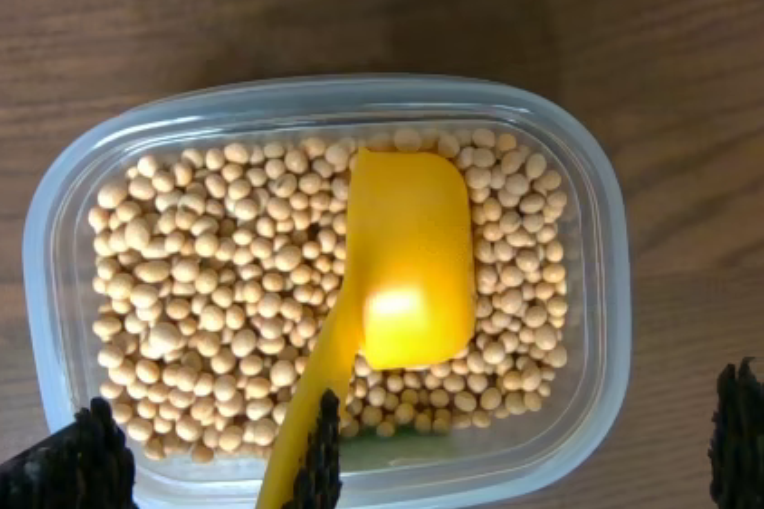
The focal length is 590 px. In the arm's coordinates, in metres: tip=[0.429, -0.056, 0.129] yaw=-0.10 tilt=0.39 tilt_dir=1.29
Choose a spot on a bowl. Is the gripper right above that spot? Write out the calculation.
Bowl: pixel (415, 475)
Spot straight below the gripper: (387, 357)
Offset right in the picture ≈ 0.009 m
Offset up in the picture ≈ -0.037 m
Picture right, in the arm's axes = (cos(yaw), sin(yaw)) = (cos(-0.10), sin(-0.10)) = (0.995, -0.100)
Picture up, in the arm's axes = (-sin(yaw), cos(yaw)) = (0.100, 0.995)
Move = offset right × picture right + offset up × picture up = 0.009 × (0.995, -0.100) + (-0.037) × (0.100, 0.995) = (0.005, -0.038) m
Goal = tip + move = (0.429, -0.056) + (0.005, -0.038) = (0.434, -0.094) m
Distance to move = √(0.005² + (-0.038)²) = 0.038 m
Lined up (within 0.02 m)? 0.038 ≥ 0.02, so no
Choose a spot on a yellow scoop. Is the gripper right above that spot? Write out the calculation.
Yellow scoop: pixel (402, 310)
Spot straight below the gripper: (387, 357)
Offset right in the picture ≈ 0.004 m
Offset up in the picture ≈ 0.012 m
Picture right, in the arm's axes = (cos(yaw), sin(yaw)) = (cos(-0.10), sin(-0.10)) = (0.995, -0.100)
Picture up, in the arm's axes = (-sin(yaw), cos(yaw)) = (0.100, 0.995)
Move = offset right × picture right + offset up × picture up = 0.004 × (0.995, -0.100) + 0.012 × (0.100, 0.995) = (0.005, 0.012) m
Goal = tip + move = (0.429, -0.056) + (0.005, 0.012) = (0.434, -0.044) m
Distance to move = √(0.005² + 0.012²) = 0.013 m
Lined up (within 0.02 m)? 0.013 < 0.02, so yes
